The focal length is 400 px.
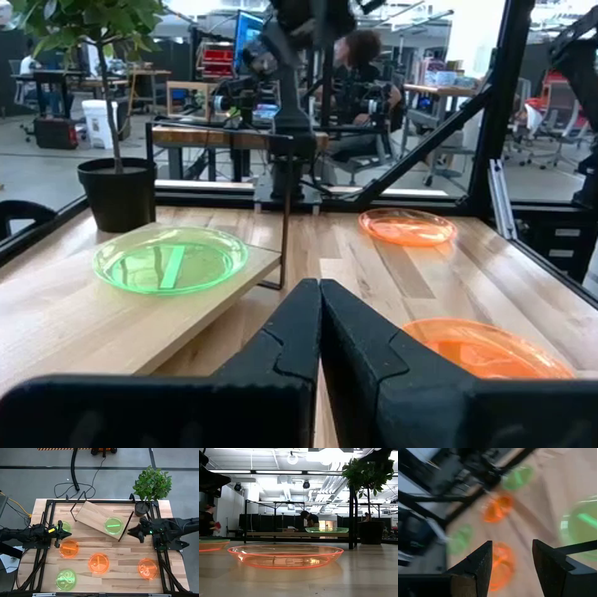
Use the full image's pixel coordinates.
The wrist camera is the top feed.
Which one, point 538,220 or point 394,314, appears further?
point 538,220

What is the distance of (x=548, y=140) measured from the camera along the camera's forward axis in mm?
4996

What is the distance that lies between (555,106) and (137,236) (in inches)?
223.40

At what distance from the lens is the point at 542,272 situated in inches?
22.56

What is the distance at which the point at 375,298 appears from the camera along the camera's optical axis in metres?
0.482

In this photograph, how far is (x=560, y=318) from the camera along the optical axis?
460 millimetres

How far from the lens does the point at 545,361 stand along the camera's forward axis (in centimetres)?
37.1

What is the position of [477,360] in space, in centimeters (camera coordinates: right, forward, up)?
(16.5, 37.6, -12.6)

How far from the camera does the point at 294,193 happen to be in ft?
2.477

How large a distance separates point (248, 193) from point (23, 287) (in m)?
0.479

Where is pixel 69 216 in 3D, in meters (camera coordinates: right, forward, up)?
(-0.385, 0.659, 0.014)

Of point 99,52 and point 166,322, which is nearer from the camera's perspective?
point 166,322

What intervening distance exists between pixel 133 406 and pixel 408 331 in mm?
409

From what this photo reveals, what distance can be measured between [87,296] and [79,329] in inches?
1.98

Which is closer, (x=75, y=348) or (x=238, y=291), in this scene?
(x=75, y=348)

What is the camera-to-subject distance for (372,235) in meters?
0.666

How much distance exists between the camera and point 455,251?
62.4cm
